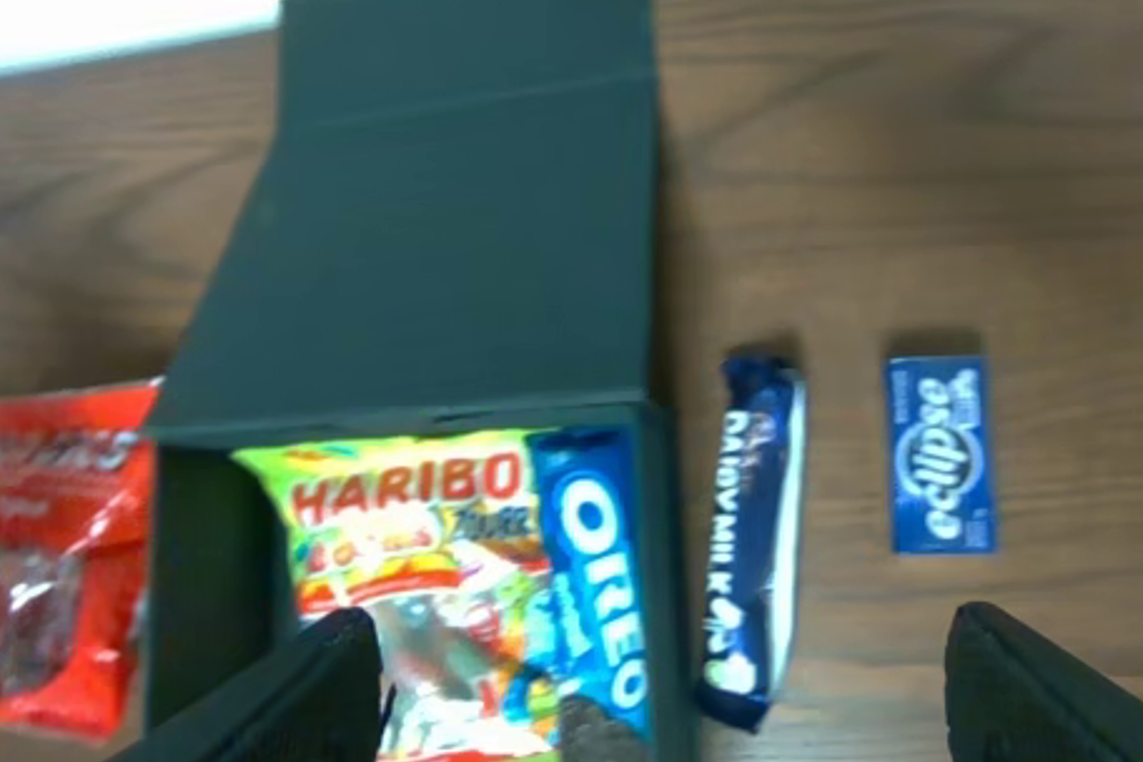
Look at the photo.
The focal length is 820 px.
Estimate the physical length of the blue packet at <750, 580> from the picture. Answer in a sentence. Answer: Lengthwise, the blue packet at <750, 580> comes in at around 0.145 meters.
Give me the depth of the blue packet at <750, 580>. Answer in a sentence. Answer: The scene depth at the blue packet at <750, 580> is 0.320 meters.
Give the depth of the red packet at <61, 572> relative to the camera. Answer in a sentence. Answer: As far as I can tell, the red packet at <61, 572> is 0.362 meters from the camera.
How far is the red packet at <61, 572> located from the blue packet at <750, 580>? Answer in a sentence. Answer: The segment joining the red packet at <61, 572> and the blue packet at <750, 580> has a length of 0.307 meters.
